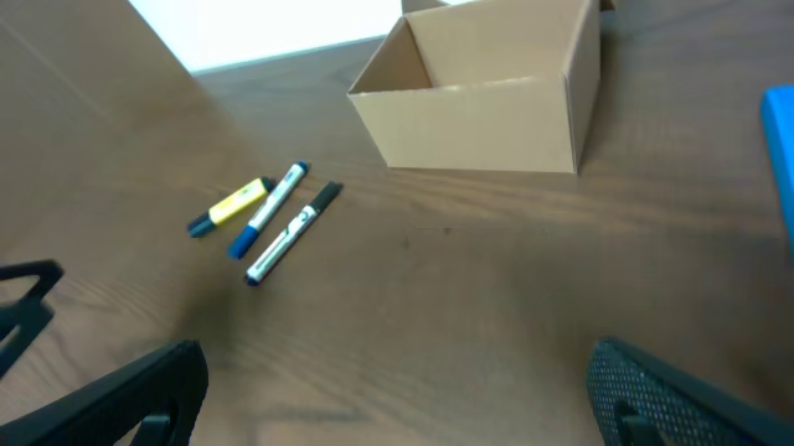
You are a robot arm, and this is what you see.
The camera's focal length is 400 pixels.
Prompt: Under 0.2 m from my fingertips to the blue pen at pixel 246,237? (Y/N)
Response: N

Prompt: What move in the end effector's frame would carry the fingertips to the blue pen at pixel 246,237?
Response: left: 0.164 m / down: 0.128 m / forward: 0.321 m

